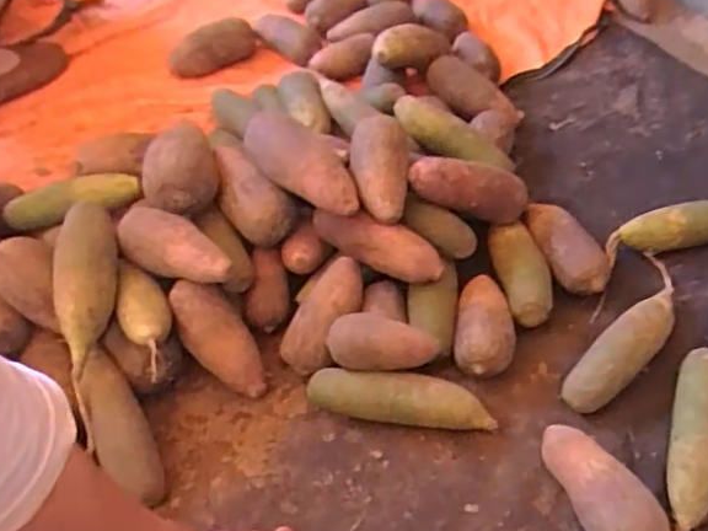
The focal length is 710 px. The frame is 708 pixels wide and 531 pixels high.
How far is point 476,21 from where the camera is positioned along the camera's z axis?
1.20 meters

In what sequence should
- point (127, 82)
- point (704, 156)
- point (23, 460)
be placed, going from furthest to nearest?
point (127, 82)
point (704, 156)
point (23, 460)

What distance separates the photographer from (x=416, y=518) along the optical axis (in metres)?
0.73

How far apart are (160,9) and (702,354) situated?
100.7 centimetres

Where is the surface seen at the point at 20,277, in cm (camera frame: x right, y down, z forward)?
(-35.0, 1.1, 79.4)

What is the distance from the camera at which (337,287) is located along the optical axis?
830 mm

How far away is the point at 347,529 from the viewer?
28.99 inches

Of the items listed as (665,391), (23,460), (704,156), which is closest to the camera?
(23,460)

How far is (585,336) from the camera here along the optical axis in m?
0.84

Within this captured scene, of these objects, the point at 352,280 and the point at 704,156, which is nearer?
the point at 352,280

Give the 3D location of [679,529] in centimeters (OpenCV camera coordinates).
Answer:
(32.1, 26.0, 67.6)

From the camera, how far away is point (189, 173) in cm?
80.1

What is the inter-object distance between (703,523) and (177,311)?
23.52 inches

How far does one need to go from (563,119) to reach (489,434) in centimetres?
53.6

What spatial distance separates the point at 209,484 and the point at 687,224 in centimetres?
65.2

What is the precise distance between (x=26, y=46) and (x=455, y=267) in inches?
29.70

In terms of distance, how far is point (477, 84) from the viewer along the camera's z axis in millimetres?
1034

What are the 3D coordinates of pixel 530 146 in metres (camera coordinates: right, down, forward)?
(0.267, -0.179, 1.036)

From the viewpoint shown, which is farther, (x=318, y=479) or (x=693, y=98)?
(x=693, y=98)

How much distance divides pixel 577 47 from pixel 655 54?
136 millimetres

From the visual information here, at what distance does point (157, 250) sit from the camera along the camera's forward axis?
0.78m

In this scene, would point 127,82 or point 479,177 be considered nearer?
point 479,177

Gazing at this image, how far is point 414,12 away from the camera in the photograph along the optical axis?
1.14 meters
